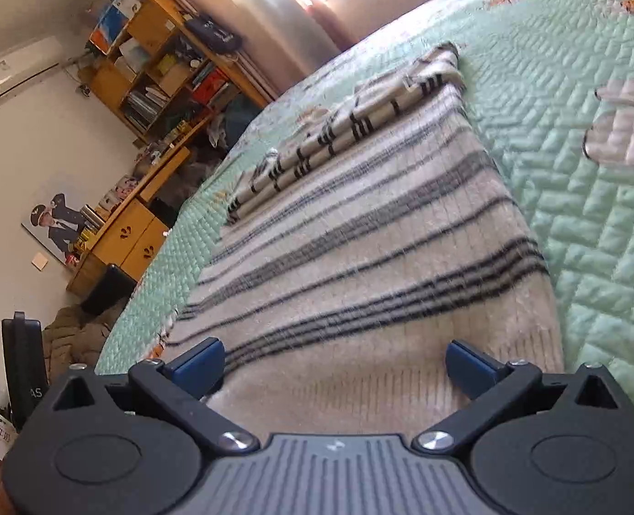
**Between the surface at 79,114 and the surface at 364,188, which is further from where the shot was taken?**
the surface at 79,114

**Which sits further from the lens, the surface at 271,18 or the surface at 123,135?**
the surface at 123,135

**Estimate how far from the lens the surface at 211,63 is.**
~2.00 m

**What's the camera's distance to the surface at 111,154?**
~2.12 m

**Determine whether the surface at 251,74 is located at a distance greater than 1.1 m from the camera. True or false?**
true

